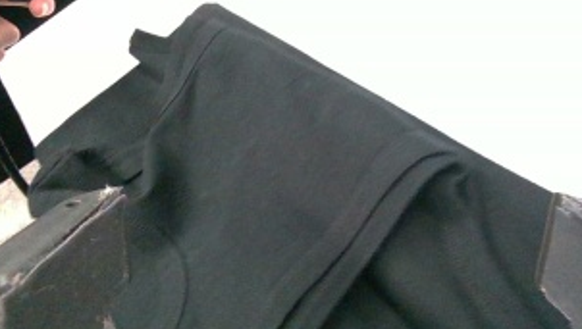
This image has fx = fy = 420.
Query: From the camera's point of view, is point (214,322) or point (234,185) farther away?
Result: Point (234,185).
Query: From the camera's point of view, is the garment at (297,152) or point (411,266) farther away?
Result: The garment at (297,152).
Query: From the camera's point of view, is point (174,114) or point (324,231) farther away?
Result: Point (174,114).
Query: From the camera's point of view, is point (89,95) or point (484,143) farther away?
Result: Point (89,95).
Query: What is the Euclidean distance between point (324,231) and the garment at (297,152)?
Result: 49 mm.
